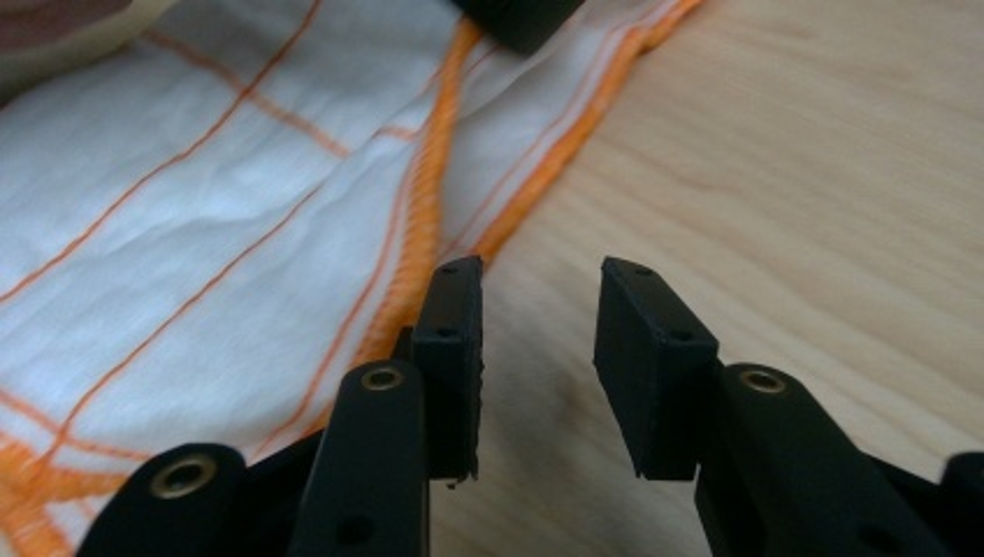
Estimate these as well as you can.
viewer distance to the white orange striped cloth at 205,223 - 13 cm
